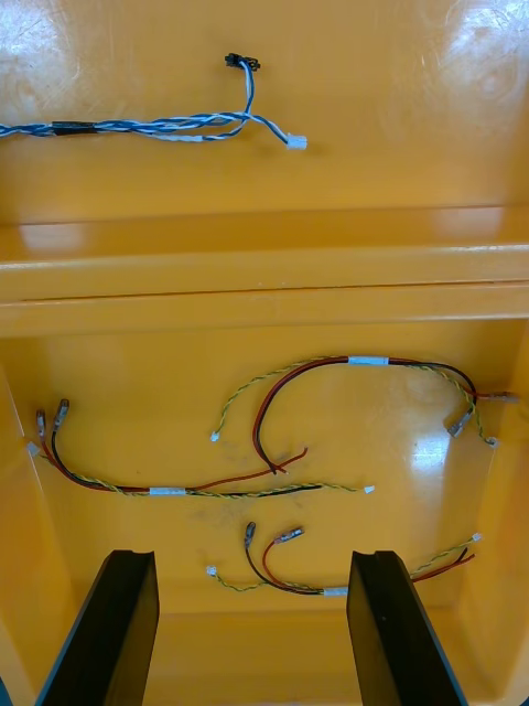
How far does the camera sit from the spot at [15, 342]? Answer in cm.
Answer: 24.2 cm
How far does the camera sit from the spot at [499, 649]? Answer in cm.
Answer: 28.5 cm
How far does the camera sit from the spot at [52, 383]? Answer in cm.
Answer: 25.3 cm
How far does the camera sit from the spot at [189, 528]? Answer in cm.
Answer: 30.4 cm
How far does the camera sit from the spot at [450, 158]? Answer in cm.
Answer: 20.6 cm
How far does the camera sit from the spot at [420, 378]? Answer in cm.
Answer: 25.5 cm
